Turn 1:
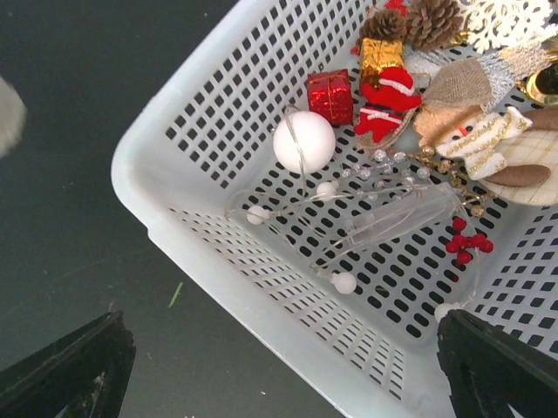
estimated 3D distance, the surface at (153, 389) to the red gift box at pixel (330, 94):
27.0 cm
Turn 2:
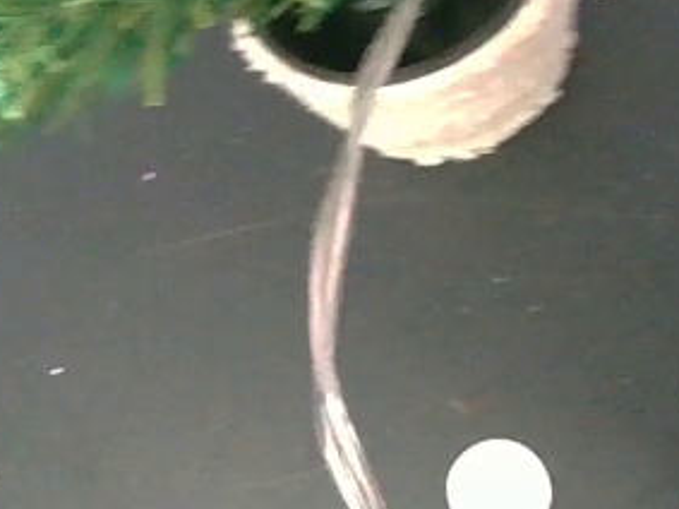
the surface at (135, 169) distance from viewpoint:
35.6 cm
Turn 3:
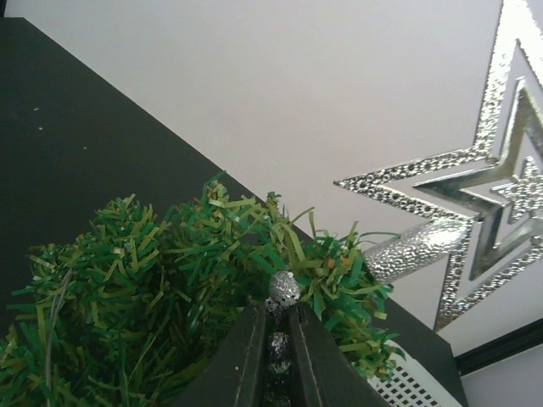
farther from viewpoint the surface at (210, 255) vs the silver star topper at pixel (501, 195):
the surface at (210, 255)
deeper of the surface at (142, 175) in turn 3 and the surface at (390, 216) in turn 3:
the surface at (390, 216) in turn 3
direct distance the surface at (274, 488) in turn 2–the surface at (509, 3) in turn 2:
16.3 cm
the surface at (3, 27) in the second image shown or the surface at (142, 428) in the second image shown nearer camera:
the surface at (3, 27) in the second image shown
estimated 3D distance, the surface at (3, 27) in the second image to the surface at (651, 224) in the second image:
19.6 cm
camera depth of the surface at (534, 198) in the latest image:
8.5 cm
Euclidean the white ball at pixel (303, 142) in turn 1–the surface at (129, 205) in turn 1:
12.6 cm
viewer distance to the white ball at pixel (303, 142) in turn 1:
24.9 cm
